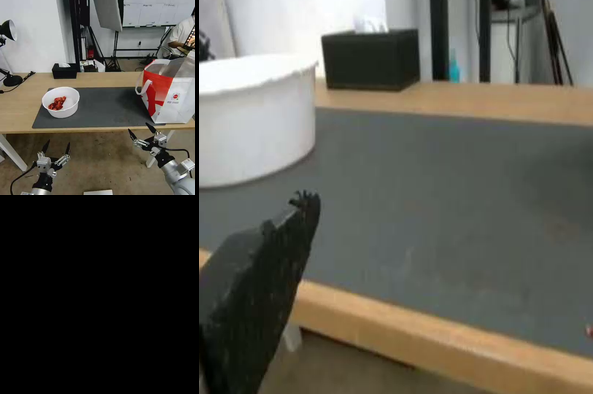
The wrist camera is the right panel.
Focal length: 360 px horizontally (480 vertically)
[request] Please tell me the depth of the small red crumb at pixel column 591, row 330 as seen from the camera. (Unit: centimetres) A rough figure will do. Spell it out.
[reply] twenty-three centimetres
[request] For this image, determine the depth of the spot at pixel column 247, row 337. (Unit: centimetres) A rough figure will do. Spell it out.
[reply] nine centimetres
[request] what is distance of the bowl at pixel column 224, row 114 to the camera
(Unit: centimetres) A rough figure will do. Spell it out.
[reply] forty-three centimetres
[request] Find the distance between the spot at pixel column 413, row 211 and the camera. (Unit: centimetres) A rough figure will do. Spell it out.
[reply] thirty-eight centimetres
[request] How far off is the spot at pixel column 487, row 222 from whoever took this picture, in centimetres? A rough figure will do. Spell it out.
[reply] thirty-five centimetres
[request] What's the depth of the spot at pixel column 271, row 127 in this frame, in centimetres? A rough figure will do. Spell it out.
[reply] forty-six centimetres
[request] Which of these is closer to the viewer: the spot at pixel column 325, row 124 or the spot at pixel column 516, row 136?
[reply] the spot at pixel column 516, row 136
